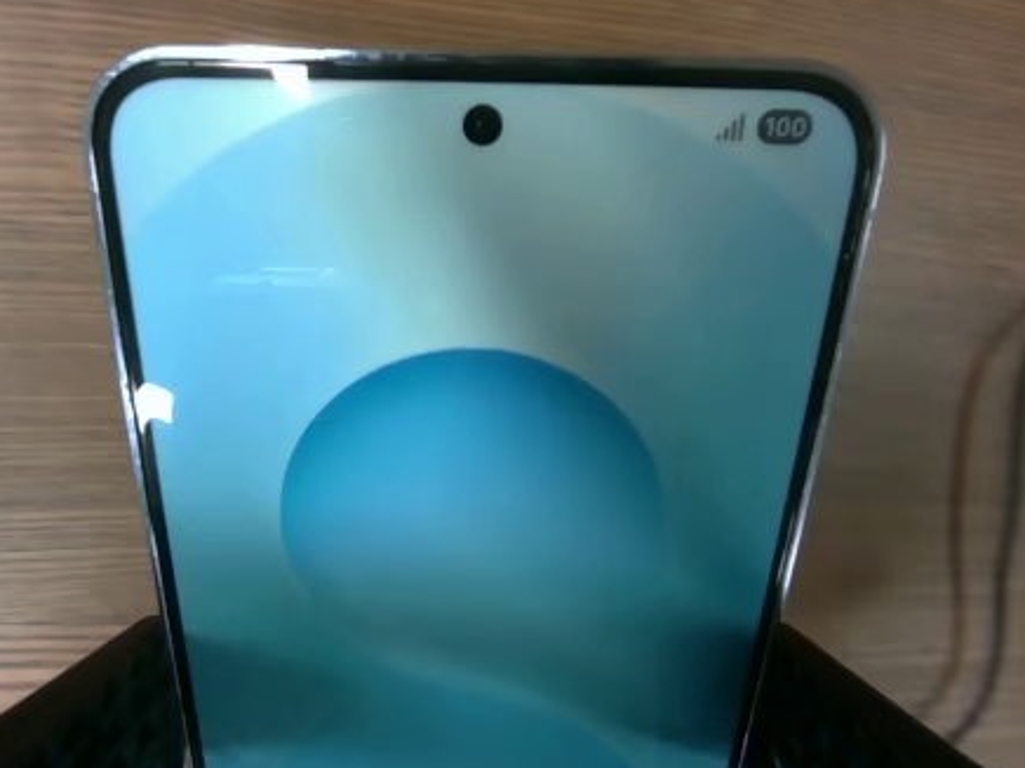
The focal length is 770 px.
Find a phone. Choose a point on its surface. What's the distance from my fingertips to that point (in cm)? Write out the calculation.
Where the fingertips would meet: pixel (459, 661), depth ~ 9.5 cm
Phone: pixel (478, 268), depth ~ 7.2 cm
Forward = object depth - fingertip depth = 7.2 - 9.5 = -2.3 cm
Right of the fingertips ~ 0.2 cm
Down from the fingertips ~ -4.5 cm
Straight-line distance = sqrt(forward**2 + right**2 + down**2) = sqrt((-2.3)**2 + 0.2**2 + (-4.5)**2) = 5.1 cm
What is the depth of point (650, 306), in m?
0.074
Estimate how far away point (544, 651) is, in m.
0.089
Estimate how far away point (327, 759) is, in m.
0.093
